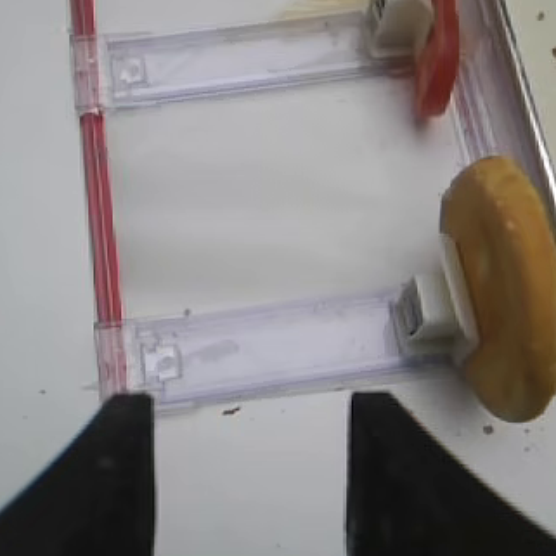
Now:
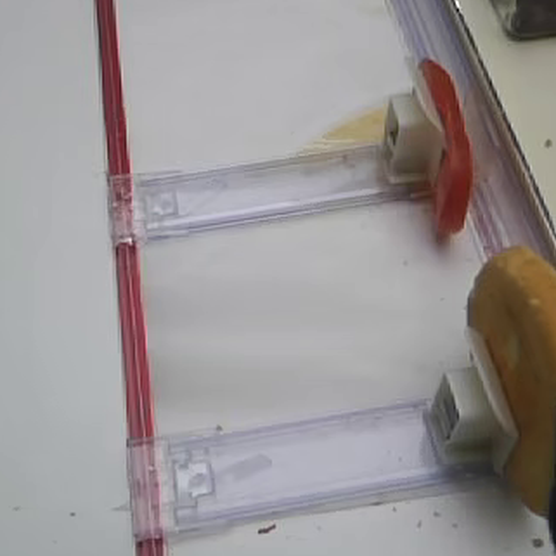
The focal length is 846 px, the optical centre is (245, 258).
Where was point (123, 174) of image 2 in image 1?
[88, 34]
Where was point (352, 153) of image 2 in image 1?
[335, 19]
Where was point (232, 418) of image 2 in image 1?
[201, 302]
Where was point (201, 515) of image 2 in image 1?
[169, 397]
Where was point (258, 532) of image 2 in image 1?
[224, 414]
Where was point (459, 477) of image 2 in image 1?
[419, 366]
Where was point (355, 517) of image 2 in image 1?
[317, 402]
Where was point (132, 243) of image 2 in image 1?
[98, 113]
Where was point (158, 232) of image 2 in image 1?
[126, 103]
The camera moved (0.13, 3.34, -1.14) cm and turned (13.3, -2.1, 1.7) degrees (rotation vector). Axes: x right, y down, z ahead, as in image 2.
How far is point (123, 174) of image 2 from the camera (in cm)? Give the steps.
Same point in image 1: (88, 34)
Lens distortion: small
Without the rotation = (88, 34) rotated by (-13.3, 2.1, -1.7) degrees = (121, 240)
Shift in y = 240 - 174 = 66 px
Pixels from centre = 240 - 258 = -18 px
Depth = (focal length * move down - pixels from centre * move ahead) / shift = (846 * 3.34 - (-18) * (-1.14)) / 66 = (2825.64 - 20.52) / 66 = 2805.12 / 66 = 42.5 cm
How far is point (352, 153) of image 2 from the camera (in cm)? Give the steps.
Same point in image 1: (335, 19)
Lens distortion: small
Without the rotation = (335, 19) rotated by (-13.3, 2.1, -1.7) degrees = (359, 218)
Shift in y = 218 - 153 = 65 px
Pixels from centre = 218 - 258 = -40 px
Depth = (focal length * move down - pixels from centre * move ahead) / shift = (846 * 3.34 - (-40) * (-1.14)) / 65 = (2825.64 - 45.6) / 65 = 2780.04 / 65 = 42.8 cm
